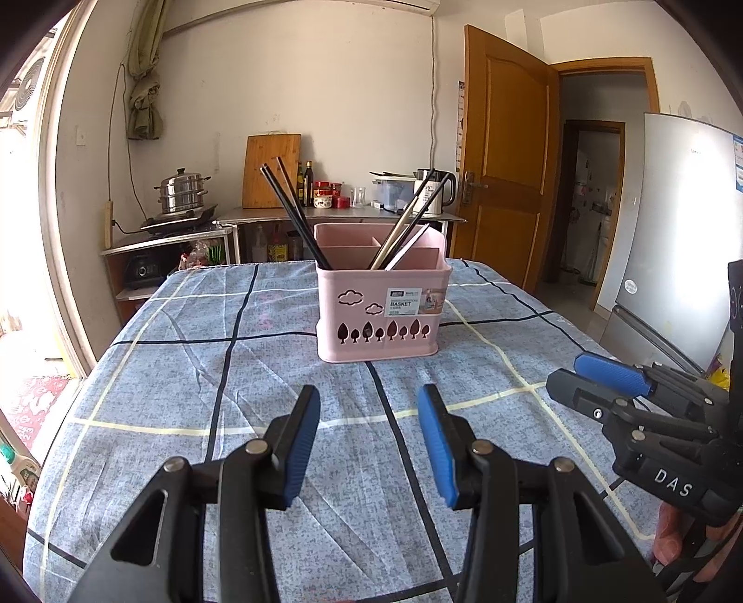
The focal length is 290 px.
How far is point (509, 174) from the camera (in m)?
1.378
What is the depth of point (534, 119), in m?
1.221
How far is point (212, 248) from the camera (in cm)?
116.5
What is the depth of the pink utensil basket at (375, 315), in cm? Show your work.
Actual size ~ 13.9 cm
Opposite edges: (318, 293), (445, 290)
Size in pixels = sqrt((445 - 318)**2 + (293 - 290)**2) = 127 px
Depth = focal length * actual size / size in pixels = 290 * 13.9 / 127 = 31.7 cm
